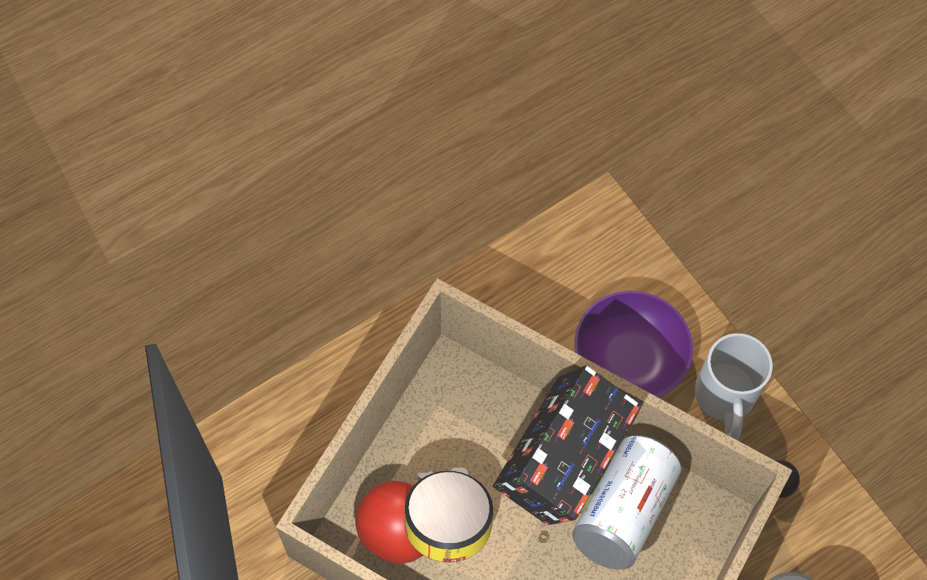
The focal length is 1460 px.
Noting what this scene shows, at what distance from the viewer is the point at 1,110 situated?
8.972 feet

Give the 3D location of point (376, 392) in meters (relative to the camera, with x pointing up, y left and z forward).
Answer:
(-0.101, 0.086, 1.442)

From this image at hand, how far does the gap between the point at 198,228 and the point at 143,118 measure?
0.258 metres

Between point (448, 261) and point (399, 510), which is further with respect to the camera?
point (448, 261)

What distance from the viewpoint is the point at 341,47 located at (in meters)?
2.799

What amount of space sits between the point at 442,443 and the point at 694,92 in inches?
55.74

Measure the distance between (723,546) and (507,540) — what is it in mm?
222

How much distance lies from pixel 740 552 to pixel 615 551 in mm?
117

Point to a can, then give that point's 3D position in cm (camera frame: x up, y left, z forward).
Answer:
(626, 502), at (-20.3, -15.6, 139.2)

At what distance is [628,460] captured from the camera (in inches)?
56.06

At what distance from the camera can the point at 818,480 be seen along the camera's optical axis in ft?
5.027

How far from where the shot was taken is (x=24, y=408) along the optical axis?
2500mm

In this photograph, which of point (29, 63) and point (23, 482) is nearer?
point (23, 482)

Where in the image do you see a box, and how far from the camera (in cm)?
(567, 446), 137.1 cm

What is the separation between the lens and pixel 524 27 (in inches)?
111.08

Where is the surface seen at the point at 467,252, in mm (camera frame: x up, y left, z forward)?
(67, -7, 2628)

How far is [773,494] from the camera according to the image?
1402mm

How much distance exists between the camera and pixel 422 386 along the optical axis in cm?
156.6

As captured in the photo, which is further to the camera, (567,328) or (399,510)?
(567,328)
